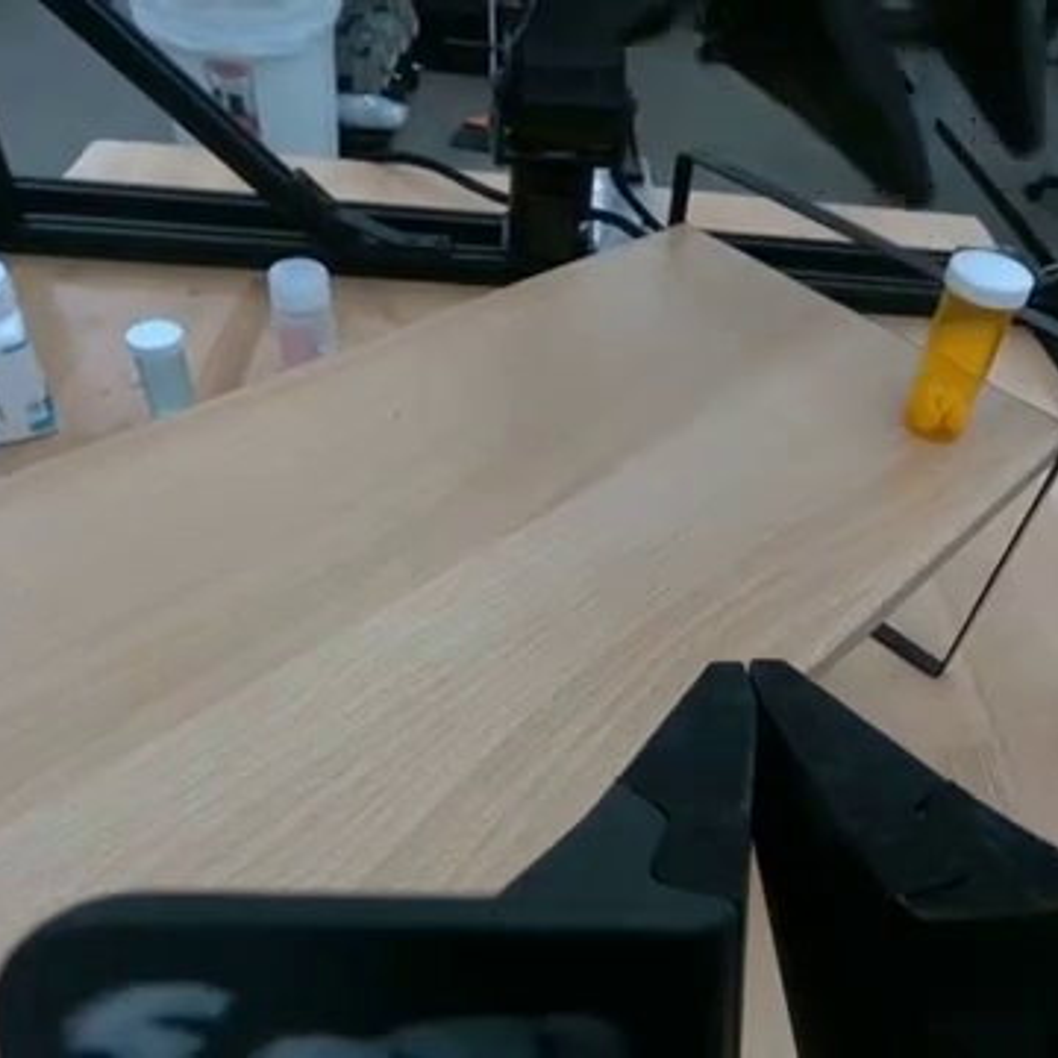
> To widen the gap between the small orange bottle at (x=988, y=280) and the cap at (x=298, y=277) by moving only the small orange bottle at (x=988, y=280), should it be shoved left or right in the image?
right
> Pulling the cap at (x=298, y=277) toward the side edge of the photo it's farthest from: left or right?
right
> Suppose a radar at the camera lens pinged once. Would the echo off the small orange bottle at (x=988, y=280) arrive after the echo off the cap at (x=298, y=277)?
no
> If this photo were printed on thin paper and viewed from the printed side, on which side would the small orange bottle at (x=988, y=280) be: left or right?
right
